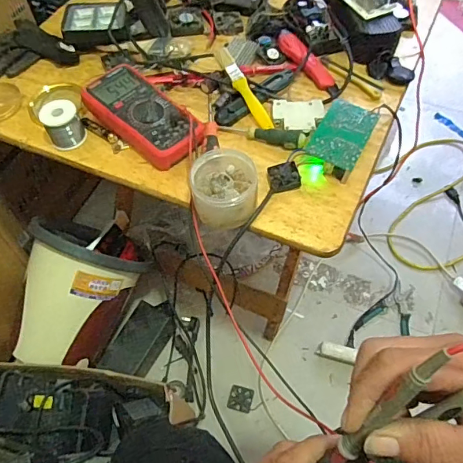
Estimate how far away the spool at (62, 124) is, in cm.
66.2
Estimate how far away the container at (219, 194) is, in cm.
58.1
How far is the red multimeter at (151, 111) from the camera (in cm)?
66.2
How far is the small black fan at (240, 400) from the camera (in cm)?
100.0
